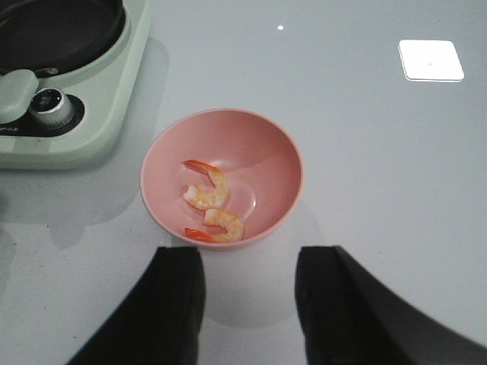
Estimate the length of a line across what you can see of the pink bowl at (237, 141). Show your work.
Physical span ≈ 13.2 cm
Opposite edges: (153, 143), (290, 212)
Apparent span = √((290 − 153)² + (212 − 143)²) = 153 px
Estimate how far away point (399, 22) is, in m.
0.500
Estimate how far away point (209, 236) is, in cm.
32.4
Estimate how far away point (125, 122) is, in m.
0.417
